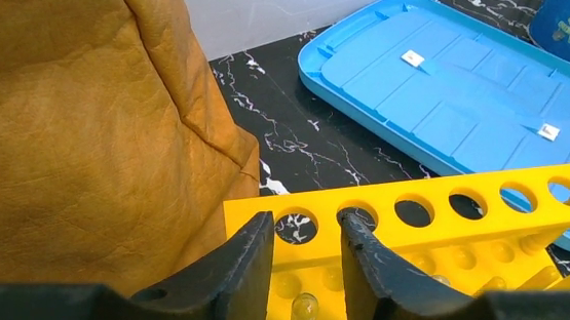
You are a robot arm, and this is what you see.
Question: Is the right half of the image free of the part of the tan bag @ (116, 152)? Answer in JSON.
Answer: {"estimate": "yes"}

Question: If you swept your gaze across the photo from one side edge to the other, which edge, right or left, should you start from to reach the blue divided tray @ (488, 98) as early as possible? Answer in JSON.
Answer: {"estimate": "right"}

